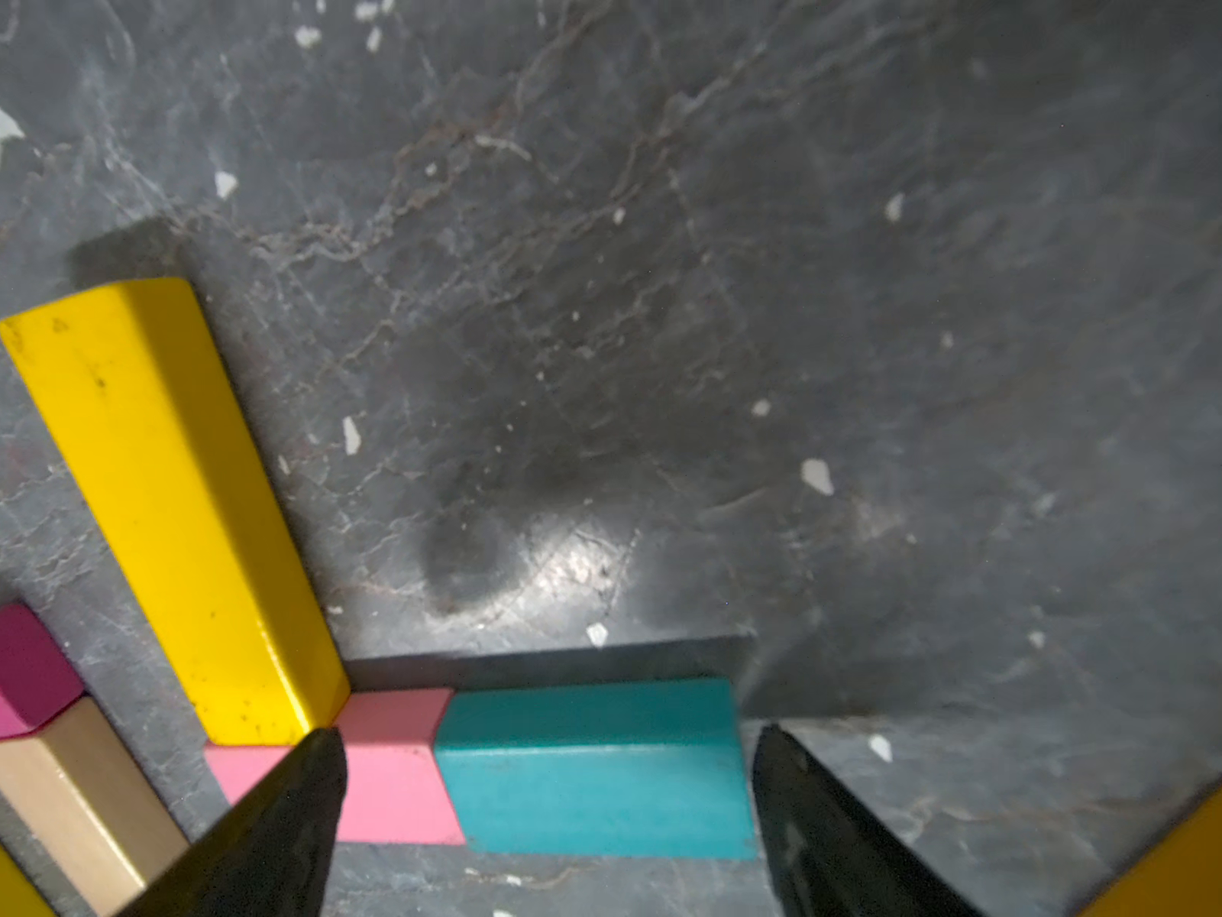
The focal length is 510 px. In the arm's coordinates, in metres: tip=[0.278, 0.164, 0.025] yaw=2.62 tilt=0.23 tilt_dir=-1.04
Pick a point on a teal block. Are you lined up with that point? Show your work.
Teal block: pixel (595, 770)
Where the gripper would land: (566, 740)
Offset right in the picture ≈ 0.006 m
Offset up in the picture ≈ -0.005 m
Picture right, in the arm's axes = (cos(yaw), sin(yaw)) = (cos(2.62), sin(2.62)) = (-0.867, 0.498)
Picture up, in the arm's axes = (-sin(yaw), cos(yaw)) = (-0.498, -0.867)
Move = offset right × picture right + offset up × picture up = 0.006 × (-0.867, 0.498) + (-0.005) × (-0.498, -0.867) = (-0.003, 0.007) m
Goal = tip + move = (0.278, 0.164) + (-0.003, 0.007) = (0.275, 0.171) m
Length of the move = √((-0.003)² + 0.007²) = 0.008 m
Lined up (within 0.02 m)? 0.008 < 0.02, so yes
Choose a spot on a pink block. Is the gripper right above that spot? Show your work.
Pink block: pixel (396, 793)
Where the gripper would land: (566, 740)
Offset right in the picture ≈ -0.037 m
Offset up in the picture ≈ -0.022 m
Picture right, in the arm's axes = (cos(yaw), sin(yaw)) = (cos(2.62), sin(2.62)) = (-0.867, 0.498)
Picture up, in the arm's axes = (-sin(yaw), cos(yaw)) = (-0.498, -0.867)
Move = offset right × picture right + offset up × picture up = -0.037 × (-0.867, 0.498) + (-0.022) × (-0.498, -0.867) = (0.043, 0.001) m
Goal = tip + move = (0.278, 0.164) + (0.043, 0.001) = (0.321, 0.165) m
Length of the move = √(0.043² + 0.001²) = 0.043 m
Lined up (within 0.02 m)? 0.043 ≥ 0.02, so no
